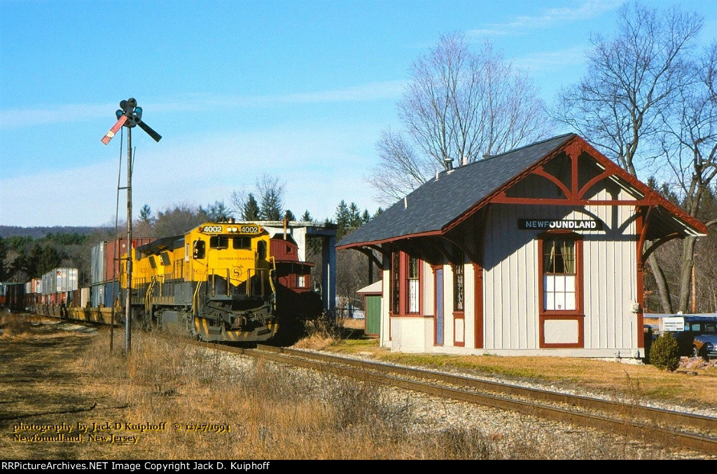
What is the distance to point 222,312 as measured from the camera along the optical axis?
74.1 feet

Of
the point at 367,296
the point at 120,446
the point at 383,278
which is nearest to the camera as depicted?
the point at 120,446

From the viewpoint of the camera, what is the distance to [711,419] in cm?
1001

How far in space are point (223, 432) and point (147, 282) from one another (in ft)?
70.1

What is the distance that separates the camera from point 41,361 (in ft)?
65.7

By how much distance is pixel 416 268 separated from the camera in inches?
928

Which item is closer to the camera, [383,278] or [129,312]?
[129,312]

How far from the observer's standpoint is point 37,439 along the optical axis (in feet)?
30.4

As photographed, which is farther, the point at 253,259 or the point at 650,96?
the point at 650,96

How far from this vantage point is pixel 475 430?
9.45m

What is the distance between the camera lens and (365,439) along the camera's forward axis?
862cm

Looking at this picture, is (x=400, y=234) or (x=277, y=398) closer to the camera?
(x=277, y=398)

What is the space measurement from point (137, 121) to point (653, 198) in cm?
1349

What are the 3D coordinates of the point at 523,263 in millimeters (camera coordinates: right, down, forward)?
(4346, 692, 20453)

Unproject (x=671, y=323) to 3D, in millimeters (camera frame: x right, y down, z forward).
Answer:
(11199, 3098, 27797)

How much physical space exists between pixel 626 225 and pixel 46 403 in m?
15.2

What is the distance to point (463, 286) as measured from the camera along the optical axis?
21000 millimetres

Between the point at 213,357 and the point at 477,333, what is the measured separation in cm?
694

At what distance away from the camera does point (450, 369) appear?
18.2m

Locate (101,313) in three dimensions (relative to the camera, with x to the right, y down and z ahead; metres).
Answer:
(-12.09, 3.61, 36.56)

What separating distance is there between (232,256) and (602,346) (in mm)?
10954

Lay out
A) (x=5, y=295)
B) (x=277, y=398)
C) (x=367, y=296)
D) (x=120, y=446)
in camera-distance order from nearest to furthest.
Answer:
(x=120, y=446) < (x=277, y=398) < (x=367, y=296) < (x=5, y=295)

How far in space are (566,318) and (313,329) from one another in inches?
402
